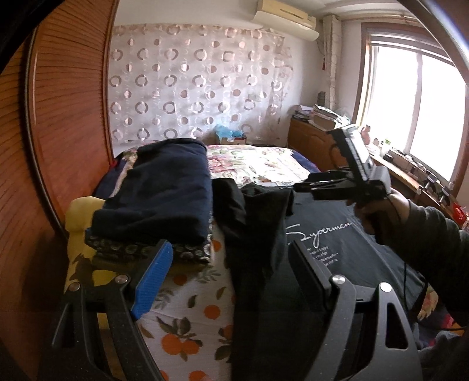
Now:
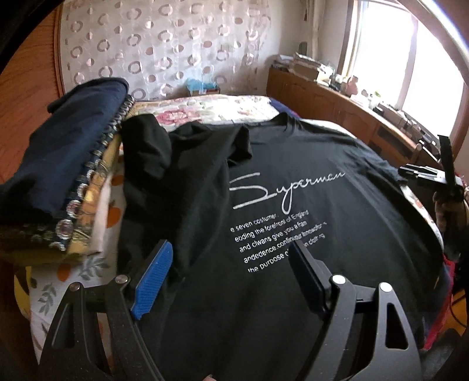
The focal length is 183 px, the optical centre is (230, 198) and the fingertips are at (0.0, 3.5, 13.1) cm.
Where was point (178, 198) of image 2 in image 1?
[263, 238]
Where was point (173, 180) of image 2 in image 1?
[254, 227]
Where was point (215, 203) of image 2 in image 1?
[282, 242]
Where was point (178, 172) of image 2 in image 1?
[258, 223]
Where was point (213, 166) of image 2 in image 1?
[280, 221]
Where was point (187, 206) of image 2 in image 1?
[269, 245]
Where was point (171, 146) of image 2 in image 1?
[245, 202]
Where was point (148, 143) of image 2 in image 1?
[236, 201]
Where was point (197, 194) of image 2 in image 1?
[274, 236]
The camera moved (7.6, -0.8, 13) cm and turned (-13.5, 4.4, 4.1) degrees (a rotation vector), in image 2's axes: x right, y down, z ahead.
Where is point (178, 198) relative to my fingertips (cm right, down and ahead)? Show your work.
In image 1: (263, 238)
Lens distortion: too large to triangulate
Depth ≈ 15.3 cm
Right of the camera ≈ -4.5 cm
Down from the camera ≈ 0.0 cm
From the fingertips = (right, down, depth) - fingertips = (-4.5, 0.0, 15.3) - (0.0, 3.5, 13.1) = (-4.5, -3.5, 2.2) cm
Between the fingers? no
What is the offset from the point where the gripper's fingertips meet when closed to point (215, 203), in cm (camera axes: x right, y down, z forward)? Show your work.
In image 1: (282, 242)
Lens distortion: too large to triangulate
Depth ≈ 16.8 cm
Right of the camera = (x - centre x) × depth / focal length = (215 - 230) × 16.8 / 183 = -1.4 cm
Down from the camera = (y - centre y) × depth / focal length = (203 - 198) × 16.8 / 183 = 0.5 cm
From the fingertips = (right, down, depth) - fingertips = (-1.4, 0.5, 16.8) - (0.0, 3.5, 13.1) = (-1.4, -3.0, 3.7) cm
Between the fingers? no
